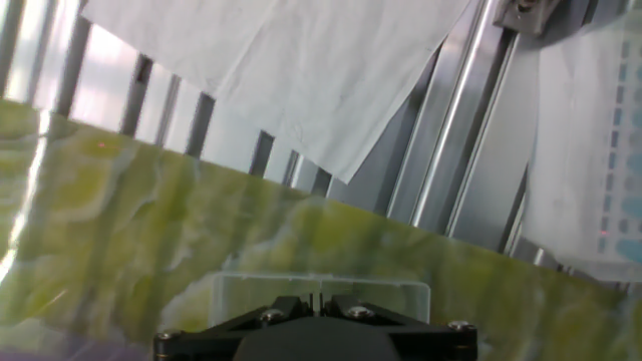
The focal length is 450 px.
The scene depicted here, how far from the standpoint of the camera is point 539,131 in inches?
10.64

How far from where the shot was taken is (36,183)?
0.902ft

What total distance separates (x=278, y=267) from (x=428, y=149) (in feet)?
0.39

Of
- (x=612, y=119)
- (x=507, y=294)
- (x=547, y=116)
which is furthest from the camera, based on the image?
(x=507, y=294)

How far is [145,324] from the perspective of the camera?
285 mm

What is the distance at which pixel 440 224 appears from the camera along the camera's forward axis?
281mm

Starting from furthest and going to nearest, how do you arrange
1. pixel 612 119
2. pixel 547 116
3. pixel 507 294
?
1. pixel 507 294
2. pixel 547 116
3. pixel 612 119

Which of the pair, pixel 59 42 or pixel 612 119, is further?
pixel 59 42

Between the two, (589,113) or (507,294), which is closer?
(589,113)

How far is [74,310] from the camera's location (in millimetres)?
283

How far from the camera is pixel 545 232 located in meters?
0.25

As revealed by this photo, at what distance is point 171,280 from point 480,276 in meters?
0.19

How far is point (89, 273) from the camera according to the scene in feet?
0.92

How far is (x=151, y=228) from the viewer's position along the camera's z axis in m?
0.28

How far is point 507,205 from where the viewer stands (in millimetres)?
280

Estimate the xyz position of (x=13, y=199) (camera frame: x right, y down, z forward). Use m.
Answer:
(-0.188, 0.014, 0.276)

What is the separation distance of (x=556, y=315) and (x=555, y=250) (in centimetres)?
7.1

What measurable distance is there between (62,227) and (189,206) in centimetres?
7.8

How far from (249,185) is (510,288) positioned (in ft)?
0.57

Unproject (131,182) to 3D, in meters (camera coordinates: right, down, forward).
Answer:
(-0.116, 0.003, 0.275)

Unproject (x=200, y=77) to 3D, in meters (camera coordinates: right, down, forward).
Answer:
(-0.074, -0.059, 0.270)

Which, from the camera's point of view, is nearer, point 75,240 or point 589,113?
point 589,113
